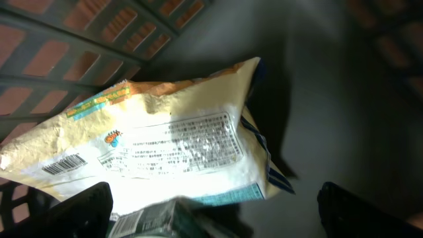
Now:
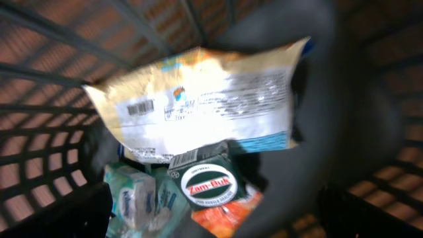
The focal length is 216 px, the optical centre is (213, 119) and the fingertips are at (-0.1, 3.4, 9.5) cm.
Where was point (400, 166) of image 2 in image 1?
out of view
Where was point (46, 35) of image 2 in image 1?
out of view
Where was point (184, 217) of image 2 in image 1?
out of view
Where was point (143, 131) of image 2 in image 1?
[83, 186]
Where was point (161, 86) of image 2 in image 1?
[81, 137]
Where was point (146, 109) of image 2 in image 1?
[73, 164]
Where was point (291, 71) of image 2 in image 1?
[239, 108]
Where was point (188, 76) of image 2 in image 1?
[119, 116]
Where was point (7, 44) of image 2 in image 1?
out of view
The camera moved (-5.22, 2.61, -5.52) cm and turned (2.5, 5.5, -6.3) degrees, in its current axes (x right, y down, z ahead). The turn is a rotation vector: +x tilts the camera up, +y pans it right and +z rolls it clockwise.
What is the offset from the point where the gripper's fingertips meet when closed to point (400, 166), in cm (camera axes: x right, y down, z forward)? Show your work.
Match in image 1: out of view, so can't triangulate
Depth by eye ≈ 23.1 cm
Right of the camera ≈ 20.3 cm
Down from the camera ≈ 5.1 cm
Offset = (right, down, depth) - fingertips = (20.3, 5.1, 23.1) - (-0.1, 3.4, 9.5) = (20.4, 1.7, 13.6) cm
Between the fingers? no
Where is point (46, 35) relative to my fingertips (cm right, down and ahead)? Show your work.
Match in image 1: out of view, so can't triangulate
Depth by eye ≈ 11.3 cm
Right of the camera ≈ -8.9 cm
Down from the camera ≈ -4.5 cm
Offset = (right, down, depth) - fingertips = (-8.9, -4.5, 11.3) - (-0.1, 3.4, 9.5) = (-8.8, -7.9, 1.8) cm
Between the fingers? no
